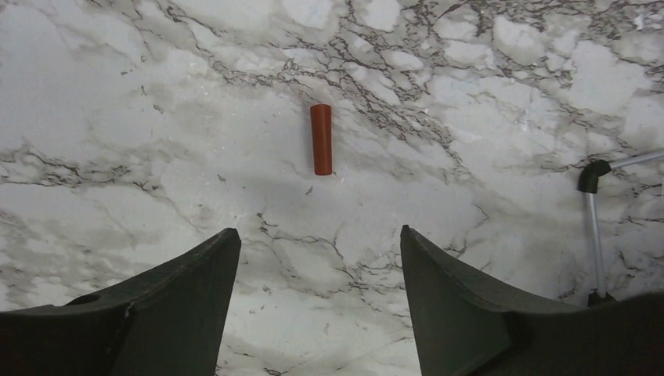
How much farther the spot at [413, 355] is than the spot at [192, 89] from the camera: 2.4 inches.
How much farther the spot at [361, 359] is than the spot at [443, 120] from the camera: 1.4 inches.
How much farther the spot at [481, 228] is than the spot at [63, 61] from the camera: 2.1 inches.
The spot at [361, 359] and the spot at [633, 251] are 8.9 inches apart.
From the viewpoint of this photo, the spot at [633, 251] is 10.3 inches away.
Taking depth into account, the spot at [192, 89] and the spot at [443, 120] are 6.2 inches apart.
